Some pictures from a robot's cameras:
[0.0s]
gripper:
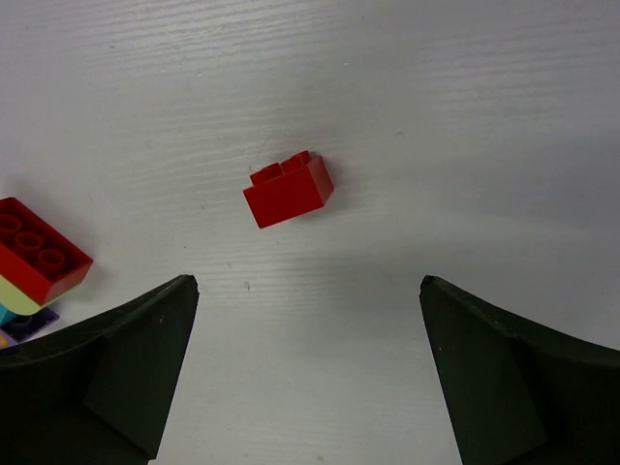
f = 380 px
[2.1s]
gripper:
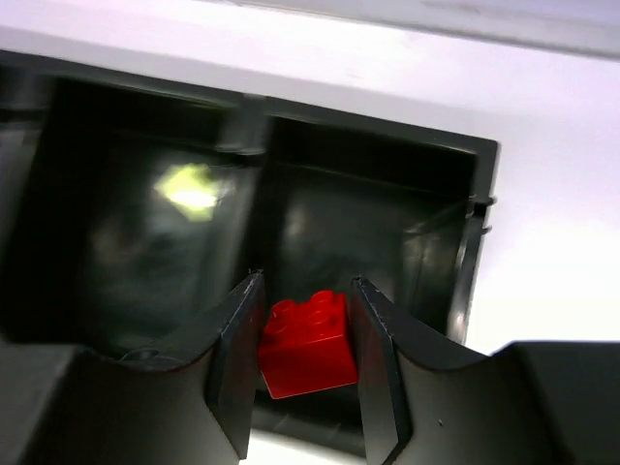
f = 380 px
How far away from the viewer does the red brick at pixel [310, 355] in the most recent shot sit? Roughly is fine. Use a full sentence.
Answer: The red brick at pixel [310, 355] in the most recent shot is at a depth of 11 cm.
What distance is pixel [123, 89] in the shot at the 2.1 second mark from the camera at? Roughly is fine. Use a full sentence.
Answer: The camera sees pixel [123, 89] in the shot at the 2.1 second mark at a depth of 18 cm.
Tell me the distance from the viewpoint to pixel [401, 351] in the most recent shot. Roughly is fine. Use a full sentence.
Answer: The distance between the lens and pixel [401, 351] in the most recent shot is 7 cm.
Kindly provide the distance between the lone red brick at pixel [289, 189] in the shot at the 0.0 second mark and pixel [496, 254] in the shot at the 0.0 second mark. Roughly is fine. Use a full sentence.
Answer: As the crow flies, the lone red brick at pixel [289, 189] in the shot at the 0.0 second mark to pixel [496, 254] in the shot at the 0.0 second mark is 10 cm.
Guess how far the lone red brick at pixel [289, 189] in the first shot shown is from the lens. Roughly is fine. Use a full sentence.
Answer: The scene depth at the lone red brick at pixel [289, 189] in the first shot shown is 16 cm.
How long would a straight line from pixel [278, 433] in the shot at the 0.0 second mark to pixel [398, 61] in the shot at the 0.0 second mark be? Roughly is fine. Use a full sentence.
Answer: The actual distance between pixel [278, 433] in the shot at the 0.0 second mark and pixel [398, 61] in the shot at the 0.0 second mark is close to 23 cm.
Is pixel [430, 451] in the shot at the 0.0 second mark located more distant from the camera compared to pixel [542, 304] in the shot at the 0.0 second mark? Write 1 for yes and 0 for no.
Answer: 1
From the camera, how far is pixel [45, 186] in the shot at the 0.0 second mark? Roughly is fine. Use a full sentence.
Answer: The distance from the camera to pixel [45, 186] in the shot at the 0.0 second mark is 22 cm.
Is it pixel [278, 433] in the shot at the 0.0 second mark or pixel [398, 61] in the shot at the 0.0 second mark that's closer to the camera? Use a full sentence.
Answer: Comparing pixel [278, 433] in the shot at the 0.0 second mark with pixel [398, 61] in the shot at the 0.0 second mark, the nearer to the camera is pixel [398, 61] in the shot at the 0.0 second mark.
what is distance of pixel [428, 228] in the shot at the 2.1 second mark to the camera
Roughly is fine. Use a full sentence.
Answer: Judging by eye, pixel [428, 228] in the shot at the 2.1 second mark is 24 cm from the camera.
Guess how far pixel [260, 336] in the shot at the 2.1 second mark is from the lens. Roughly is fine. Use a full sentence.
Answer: Along the camera's viewing axis, pixel [260, 336] in the shot at the 2.1 second mark is 13 cm out.
